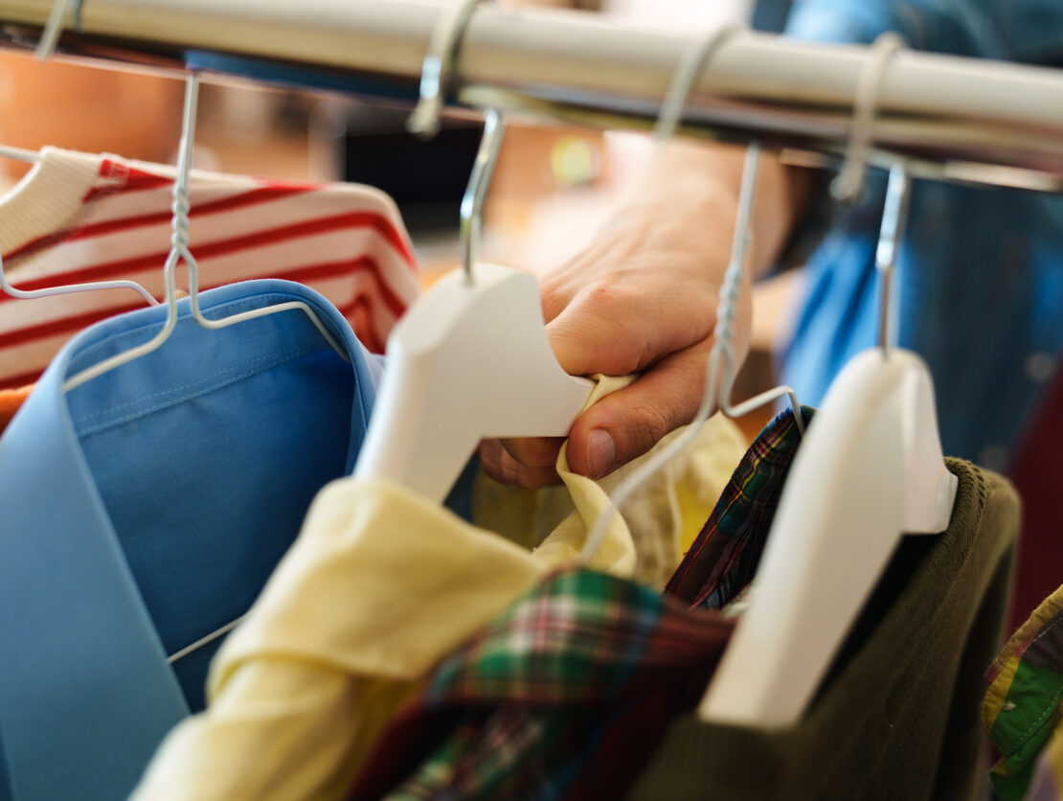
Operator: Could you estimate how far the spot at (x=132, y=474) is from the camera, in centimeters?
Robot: I'd say 45.9 centimeters.
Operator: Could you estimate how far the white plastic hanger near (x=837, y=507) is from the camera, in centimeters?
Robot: I'd say 35.7 centimeters.
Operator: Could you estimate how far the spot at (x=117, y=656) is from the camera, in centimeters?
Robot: I'd say 41.4 centimeters.
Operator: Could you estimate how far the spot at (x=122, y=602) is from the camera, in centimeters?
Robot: I'd say 41.2 centimeters.
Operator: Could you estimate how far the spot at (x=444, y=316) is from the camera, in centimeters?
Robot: I'd say 38.8 centimeters.
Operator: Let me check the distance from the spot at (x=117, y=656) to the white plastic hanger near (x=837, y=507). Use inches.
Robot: About 8.5 inches apart.
